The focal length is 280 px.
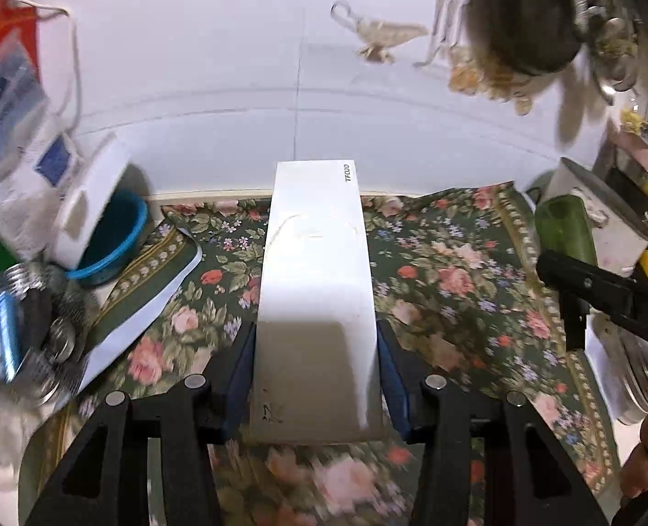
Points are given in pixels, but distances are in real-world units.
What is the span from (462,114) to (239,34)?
33.0 centimetres

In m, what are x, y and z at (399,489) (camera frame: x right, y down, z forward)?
(0.069, 0.201, 0.182)

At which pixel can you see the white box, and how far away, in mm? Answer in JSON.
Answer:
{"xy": [316, 283], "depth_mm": 115}

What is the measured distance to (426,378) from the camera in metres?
0.07

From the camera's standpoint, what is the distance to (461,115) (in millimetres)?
347

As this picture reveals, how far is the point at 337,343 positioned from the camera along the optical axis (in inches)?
3.97

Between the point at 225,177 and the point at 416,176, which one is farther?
the point at 416,176

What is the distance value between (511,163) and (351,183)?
17.81 inches

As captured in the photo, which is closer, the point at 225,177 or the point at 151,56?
the point at 151,56

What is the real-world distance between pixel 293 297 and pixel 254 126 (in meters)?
0.30

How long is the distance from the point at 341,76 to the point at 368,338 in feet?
1.08

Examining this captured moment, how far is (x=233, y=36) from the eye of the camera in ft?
0.79

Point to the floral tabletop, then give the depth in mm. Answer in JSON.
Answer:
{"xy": [453, 274], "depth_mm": 380}

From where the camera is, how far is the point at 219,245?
14.47 inches

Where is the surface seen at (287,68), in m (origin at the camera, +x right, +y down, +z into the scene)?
(-0.043, -0.237, 0.282)

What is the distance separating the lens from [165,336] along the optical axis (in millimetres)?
263

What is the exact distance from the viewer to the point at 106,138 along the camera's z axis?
0.761 ft

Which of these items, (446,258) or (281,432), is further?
(446,258)

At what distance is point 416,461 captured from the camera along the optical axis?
201 millimetres
